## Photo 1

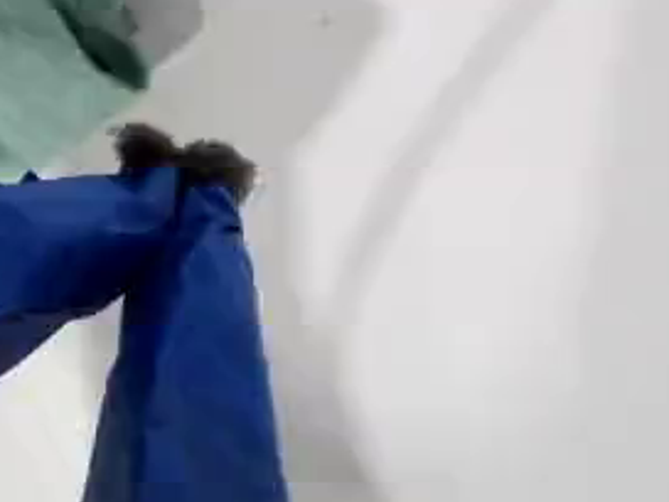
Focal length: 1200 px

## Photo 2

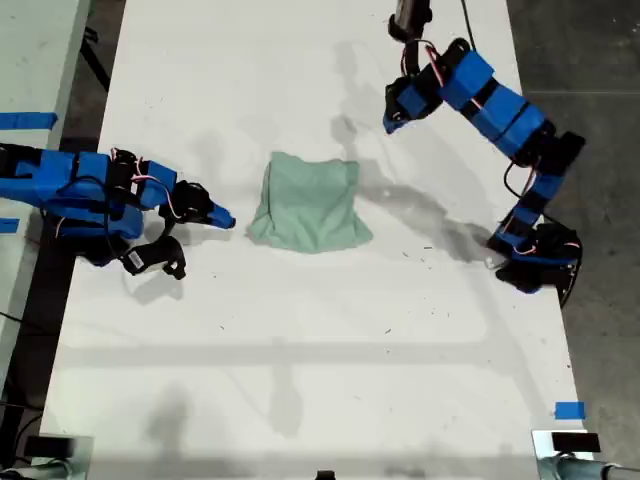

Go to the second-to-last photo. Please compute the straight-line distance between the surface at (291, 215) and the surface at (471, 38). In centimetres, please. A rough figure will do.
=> around 6 centimeters
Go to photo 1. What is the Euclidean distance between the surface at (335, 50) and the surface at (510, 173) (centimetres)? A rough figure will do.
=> around 4 centimeters
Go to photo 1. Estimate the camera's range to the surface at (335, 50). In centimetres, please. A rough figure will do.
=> around 26 centimeters
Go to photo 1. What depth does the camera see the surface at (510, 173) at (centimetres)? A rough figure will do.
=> around 26 centimeters
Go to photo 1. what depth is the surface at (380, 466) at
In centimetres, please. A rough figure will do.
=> around 30 centimeters
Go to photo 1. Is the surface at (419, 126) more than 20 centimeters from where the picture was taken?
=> yes
